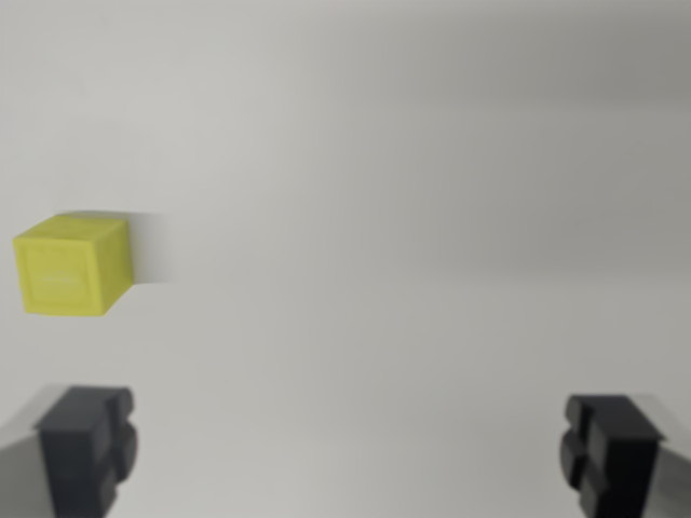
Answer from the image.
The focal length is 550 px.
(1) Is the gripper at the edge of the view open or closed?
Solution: The gripper is open, with its two fingers spread apart.
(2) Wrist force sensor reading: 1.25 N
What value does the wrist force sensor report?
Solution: 1.25 N
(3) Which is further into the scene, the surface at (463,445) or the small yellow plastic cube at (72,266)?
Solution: The surface at (463,445).
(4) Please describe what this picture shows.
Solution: The picture shows a yellow cube on a plain pale grey surface, with the two dark fingers of a gripper visible at the lower left and lower right.
